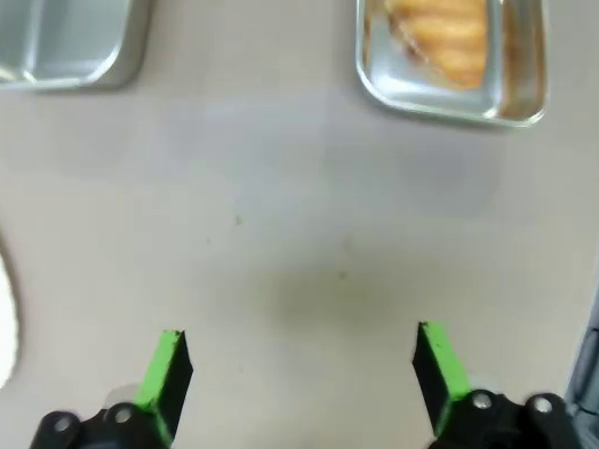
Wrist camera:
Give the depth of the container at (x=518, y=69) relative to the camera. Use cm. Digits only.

25.0

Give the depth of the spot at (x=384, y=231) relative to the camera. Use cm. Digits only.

28.2

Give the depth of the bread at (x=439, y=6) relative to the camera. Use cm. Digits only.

22.1

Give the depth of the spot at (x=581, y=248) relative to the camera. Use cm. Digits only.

28.4

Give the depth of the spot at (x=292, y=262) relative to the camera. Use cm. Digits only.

28.5

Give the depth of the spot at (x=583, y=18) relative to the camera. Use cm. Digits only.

25.8

